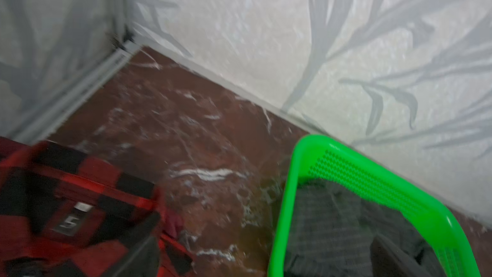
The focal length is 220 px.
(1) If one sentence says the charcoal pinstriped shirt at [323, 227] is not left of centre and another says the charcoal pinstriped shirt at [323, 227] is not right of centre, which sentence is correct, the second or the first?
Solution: the first
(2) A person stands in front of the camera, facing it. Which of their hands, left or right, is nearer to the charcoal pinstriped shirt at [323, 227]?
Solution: left
